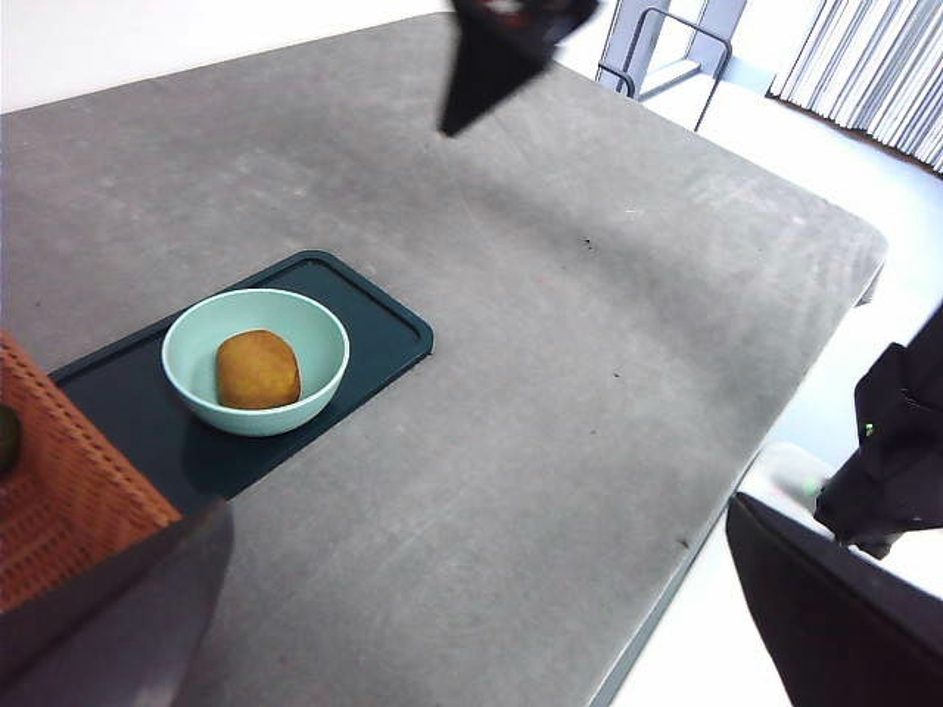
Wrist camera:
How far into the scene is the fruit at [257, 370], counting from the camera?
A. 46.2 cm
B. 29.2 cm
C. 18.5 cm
A
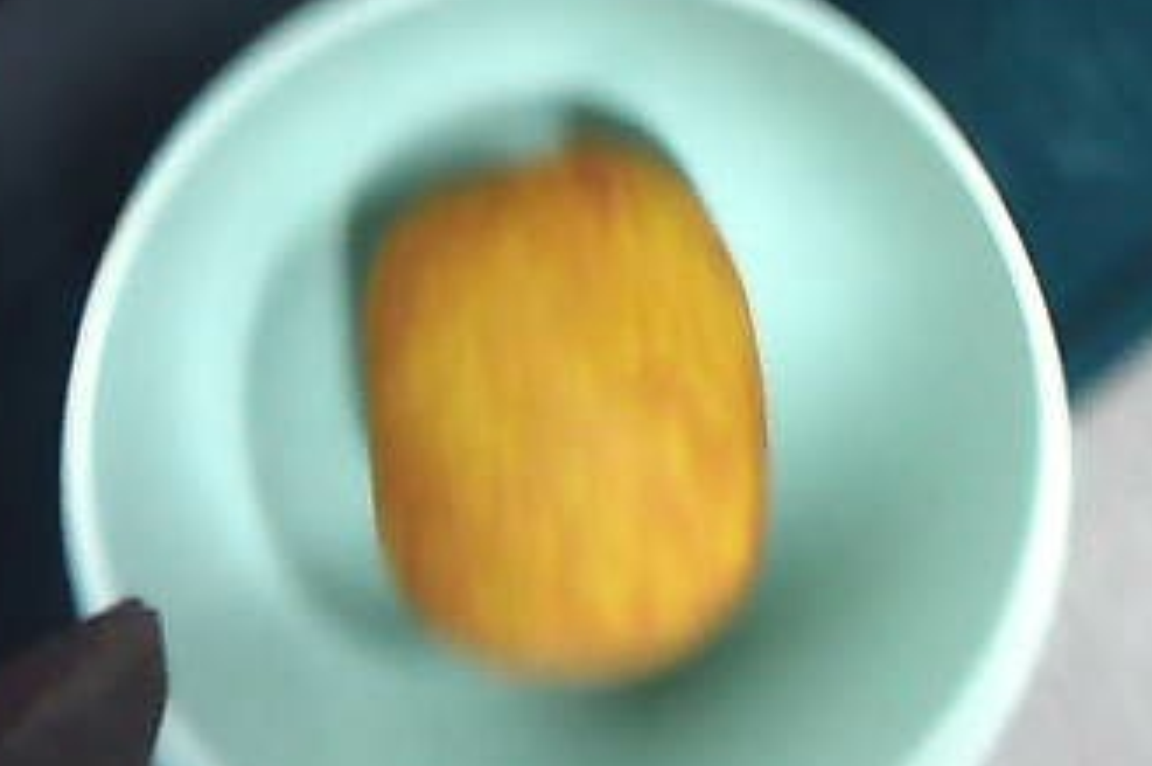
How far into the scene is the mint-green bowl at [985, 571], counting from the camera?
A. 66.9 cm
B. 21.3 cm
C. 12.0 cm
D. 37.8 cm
B
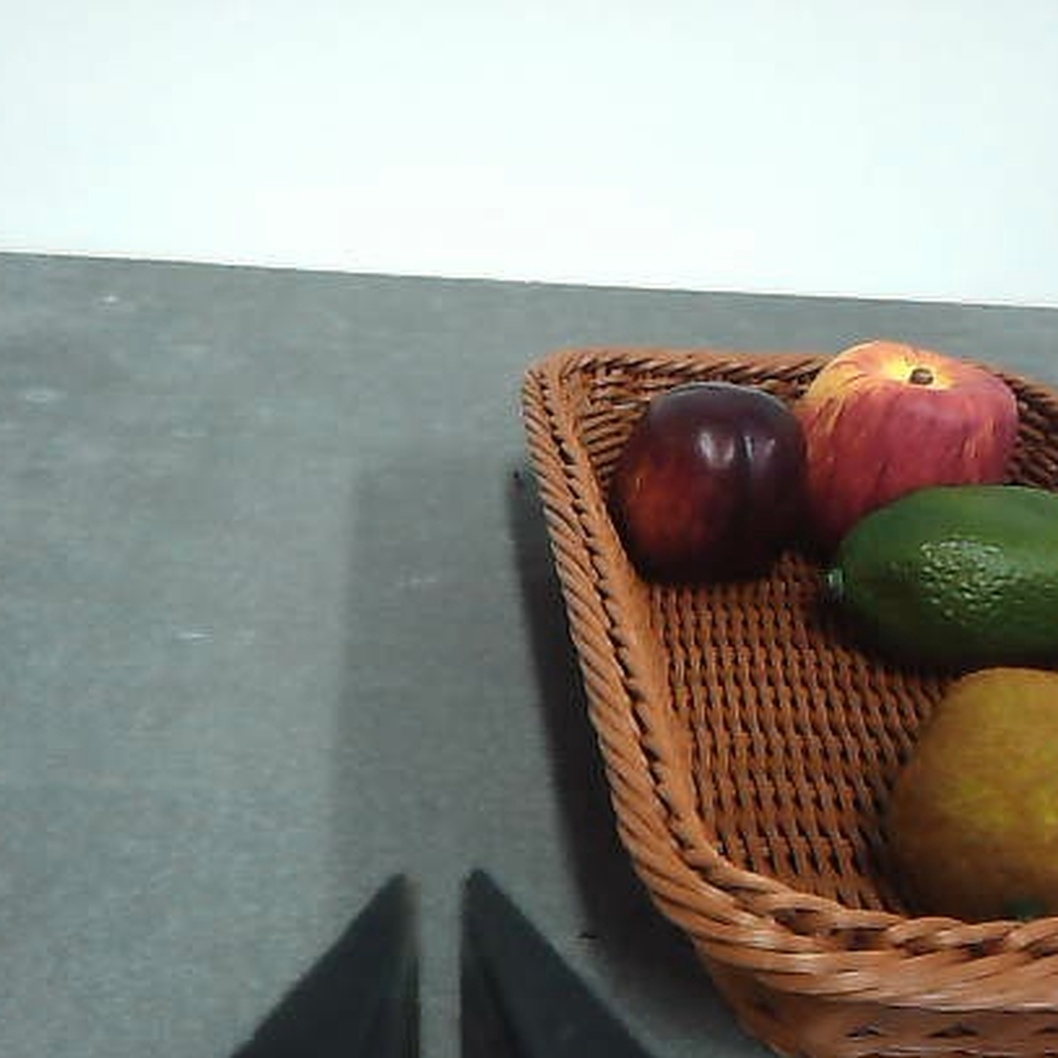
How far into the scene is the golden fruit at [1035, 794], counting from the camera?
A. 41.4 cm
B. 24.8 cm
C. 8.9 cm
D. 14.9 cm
B
